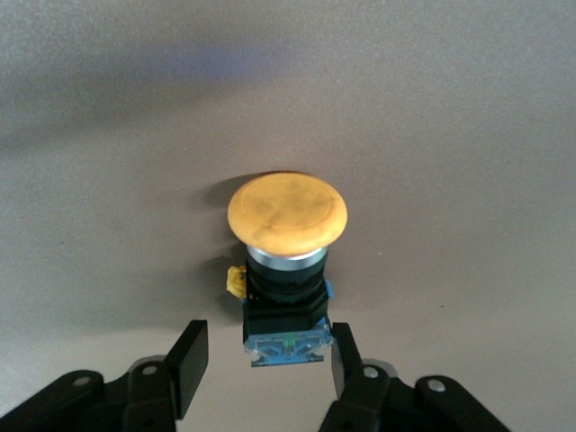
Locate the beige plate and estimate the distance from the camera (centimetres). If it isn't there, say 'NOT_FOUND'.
NOT_FOUND
camera to the button distance pls
Round it. If it isn't there, say 'NOT_FOUND'.
11 centimeters
How far is pixel (x=558, y=248) located from pixel (x=168, y=184)? Round it.
18 centimeters
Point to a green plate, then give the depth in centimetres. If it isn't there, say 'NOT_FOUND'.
NOT_FOUND
camera-to-pixel (x=547, y=221) minus camera-to-pixel (x=149, y=96)? Round it.
5 centimeters
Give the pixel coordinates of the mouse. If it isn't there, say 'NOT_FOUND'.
NOT_FOUND
